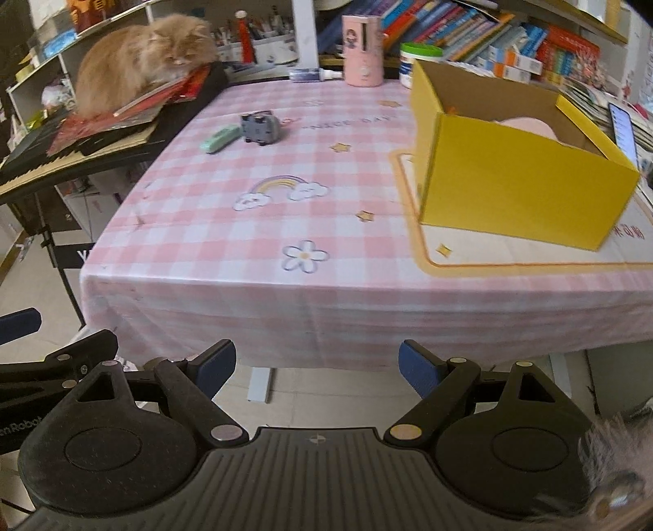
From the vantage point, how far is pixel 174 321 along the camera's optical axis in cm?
32.5

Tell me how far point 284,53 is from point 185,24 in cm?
34.3

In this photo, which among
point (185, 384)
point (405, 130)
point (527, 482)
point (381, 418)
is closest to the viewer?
point (527, 482)

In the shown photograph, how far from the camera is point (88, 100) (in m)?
0.47

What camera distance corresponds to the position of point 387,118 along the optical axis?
0.45 meters

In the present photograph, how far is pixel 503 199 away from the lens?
23.8 cm

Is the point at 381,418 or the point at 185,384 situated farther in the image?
the point at 381,418

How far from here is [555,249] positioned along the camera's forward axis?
25.6cm

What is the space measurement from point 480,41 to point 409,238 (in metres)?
0.71

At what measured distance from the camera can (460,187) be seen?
0.796 feet

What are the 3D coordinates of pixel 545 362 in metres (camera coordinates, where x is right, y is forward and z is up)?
(0.874, 0.872, -0.342)

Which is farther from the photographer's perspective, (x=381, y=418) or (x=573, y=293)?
(x=381, y=418)

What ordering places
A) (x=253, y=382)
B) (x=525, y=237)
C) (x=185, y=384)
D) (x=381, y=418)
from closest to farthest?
(x=185, y=384) → (x=525, y=237) → (x=381, y=418) → (x=253, y=382)

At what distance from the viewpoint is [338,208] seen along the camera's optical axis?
0.31 m

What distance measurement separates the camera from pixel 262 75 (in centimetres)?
69.3

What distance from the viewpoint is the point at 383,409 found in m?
0.88

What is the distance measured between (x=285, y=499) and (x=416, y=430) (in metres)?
0.03

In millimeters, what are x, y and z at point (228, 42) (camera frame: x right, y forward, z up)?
(-255, 696, 681)

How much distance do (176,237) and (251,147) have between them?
188 mm

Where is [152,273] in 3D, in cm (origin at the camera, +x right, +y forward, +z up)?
(-16.1, 27.6, -0.2)

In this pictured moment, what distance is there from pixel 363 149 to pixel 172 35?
0.49 metres

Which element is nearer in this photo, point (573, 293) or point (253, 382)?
point (573, 293)

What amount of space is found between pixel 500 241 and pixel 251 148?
34.6cm
